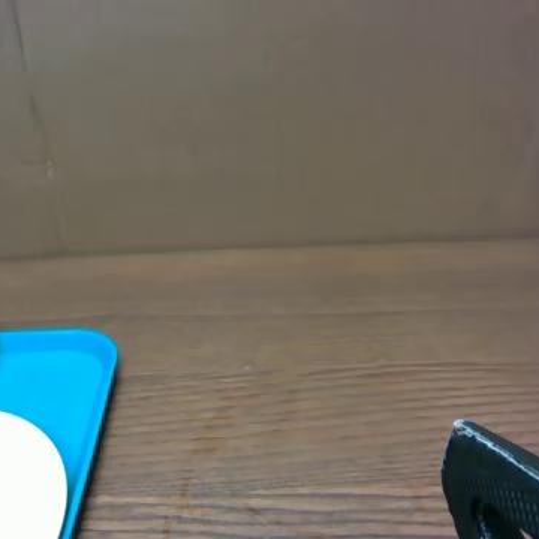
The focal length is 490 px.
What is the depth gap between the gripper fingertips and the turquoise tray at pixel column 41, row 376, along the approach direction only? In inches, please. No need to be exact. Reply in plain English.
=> The gripper's remaining advance to be level with the turquoise tray at pixel column 41, row 376 is 10 in.
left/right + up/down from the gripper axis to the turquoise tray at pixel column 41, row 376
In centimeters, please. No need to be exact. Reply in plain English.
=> Aligning the claw with the turquoise tray at pixel column 41, row 376 in the gripper's frame takes 14 cm to the left and 18 cm down.
